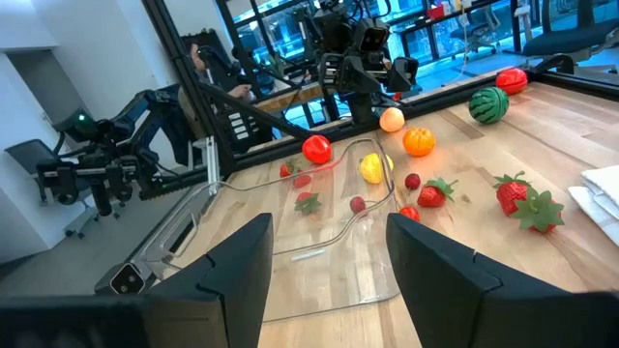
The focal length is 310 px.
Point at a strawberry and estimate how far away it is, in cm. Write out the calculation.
Position in the image: (437, 189)
Edges: (421, 192), (453, 192)
Size in the image = 453 - 421 = 32 px
Physical size: about 4.2 cm
Distance from the camera = focal length * physical size / size in the image = 310 * 4.2 / 32 = 40.7 cm
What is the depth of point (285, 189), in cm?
59.8
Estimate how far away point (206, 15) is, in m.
2.66
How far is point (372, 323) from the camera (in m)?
0.28
